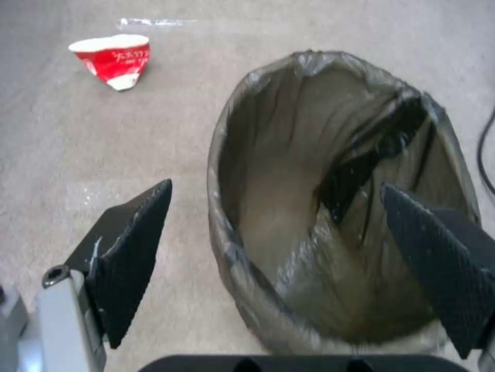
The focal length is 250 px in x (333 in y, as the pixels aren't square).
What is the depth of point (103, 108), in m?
0.556
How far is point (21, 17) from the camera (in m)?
0.652
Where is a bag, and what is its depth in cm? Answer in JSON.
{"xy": [310, 171], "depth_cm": 37.6}
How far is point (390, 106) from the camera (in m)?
0.284
